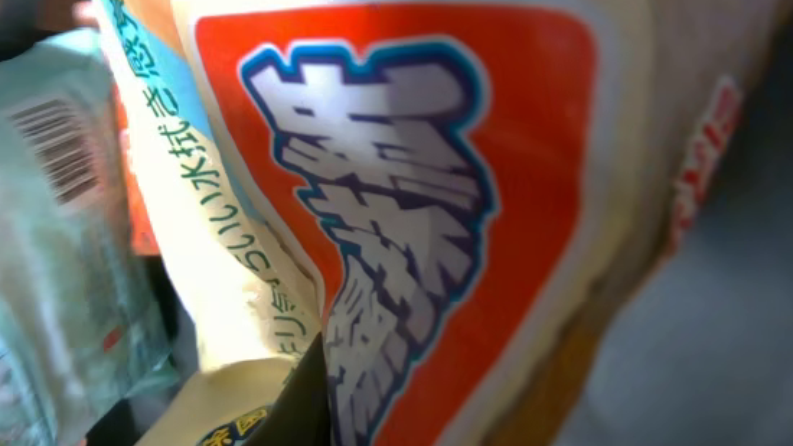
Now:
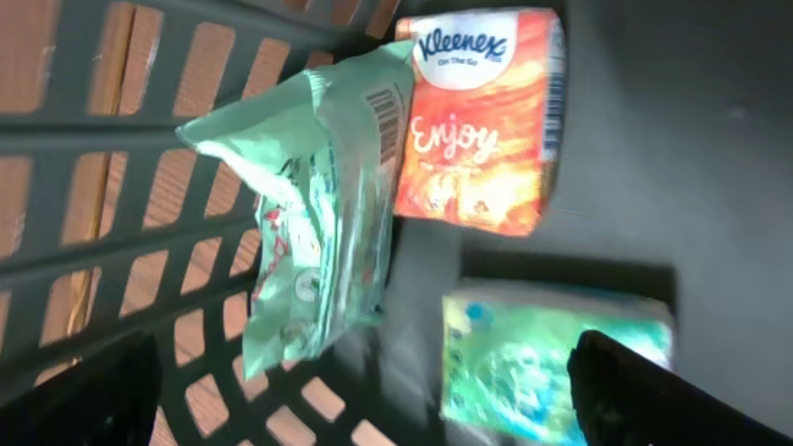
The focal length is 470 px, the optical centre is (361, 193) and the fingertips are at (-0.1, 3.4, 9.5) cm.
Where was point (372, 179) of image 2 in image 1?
[51, 226]
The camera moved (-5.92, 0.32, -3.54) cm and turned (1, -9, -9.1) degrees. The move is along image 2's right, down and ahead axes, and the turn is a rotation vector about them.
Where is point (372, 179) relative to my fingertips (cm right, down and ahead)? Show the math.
Match in image 1: (51, 226)
Lens distortion: small
Without the rotation = (51, 226) rotated by (-1, 9, 9.1) degrees = (146, 191)
Disparity in x = 146 - 372 = -226 px
Pixels from centre = 146 - 361 = -215 px
Depth = (focal length × move right - pixels from centre × move ahead) / disparity = (470 × (-5.92) - (-215) × (-3.54)) / (-226) = (-2782.4 - 761.1) / (-226) = -3543.5 / (-226) = 15.7 cm
Right of the camera = (x - centre x) × depth / focal length = (372 - 361) × 15.7 / 470 = 0.4 cm
Down from the camera = (y - centre y) × depth / focal length = (179 - 193) × 15.7 / 470 = -0.5 cm
From the fingertips = (right, down, depth) - fingertips = (0.4, -0.5, 15.7) - (-0.1, 3.4, 9.5) = (0.5, -3.9, 6.2) cm
Between the fingers? no
